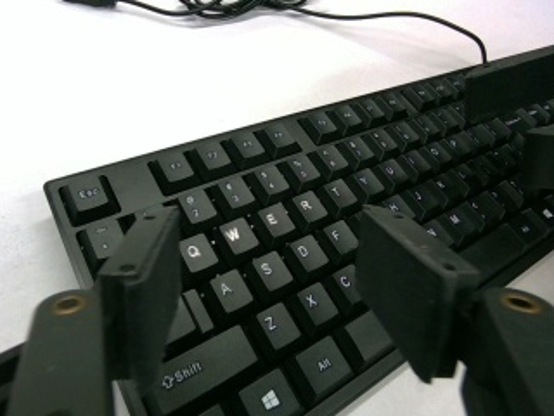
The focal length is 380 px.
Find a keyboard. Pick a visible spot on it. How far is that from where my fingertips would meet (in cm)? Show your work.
Where the fingertips would meet: at (274, 229), depth ≈ 11.2 cm
Keyboard: at (279, 347), depth ≈ 13.3 cm
Forward = object depth − fingertip depth = 13.3 − 11.2 = 2.1 cm
Right of the fingertips ≈ 0.4 cm
Down from the fingertips ≈ 4.3 cm
Straight-line distance = √(forward² + right² + down²) = √(2.1² + 0.4² + 4.3²) = 4.8 cm
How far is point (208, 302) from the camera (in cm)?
13.9
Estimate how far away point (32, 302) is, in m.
0.142
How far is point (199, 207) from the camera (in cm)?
15.6
